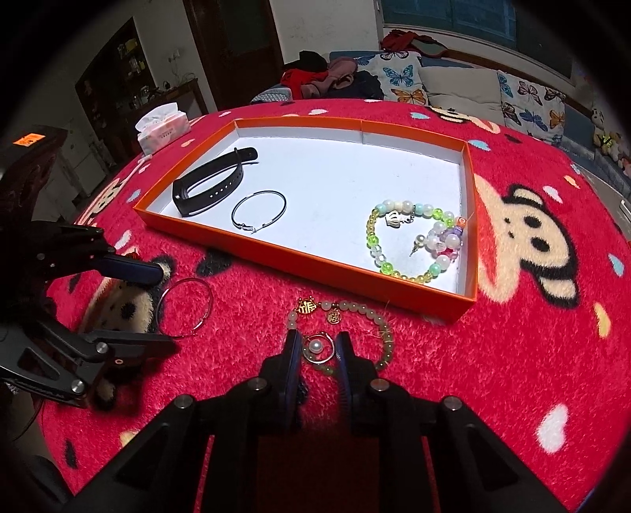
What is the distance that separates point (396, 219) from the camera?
0.17m

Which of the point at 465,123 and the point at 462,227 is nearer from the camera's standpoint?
the point at 462,227

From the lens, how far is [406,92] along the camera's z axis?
115.6cm

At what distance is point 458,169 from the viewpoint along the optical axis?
207 mm

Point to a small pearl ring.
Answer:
(317,348)

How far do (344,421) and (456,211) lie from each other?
176 mm

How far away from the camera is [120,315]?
158 mm

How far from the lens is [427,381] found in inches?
4.29

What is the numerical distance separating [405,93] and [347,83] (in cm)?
37.8

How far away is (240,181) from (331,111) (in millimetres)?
222

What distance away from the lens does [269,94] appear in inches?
42.48

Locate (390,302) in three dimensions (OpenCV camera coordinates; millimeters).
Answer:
(43, 17, 134)

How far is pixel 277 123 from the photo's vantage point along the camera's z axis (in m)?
0.27

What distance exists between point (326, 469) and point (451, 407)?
0.07 m

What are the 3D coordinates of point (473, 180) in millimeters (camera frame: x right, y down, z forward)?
(125, -73, 152)

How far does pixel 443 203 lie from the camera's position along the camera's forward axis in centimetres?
17.9

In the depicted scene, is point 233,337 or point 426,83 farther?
point 426,83

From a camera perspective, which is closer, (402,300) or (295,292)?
(402,300)
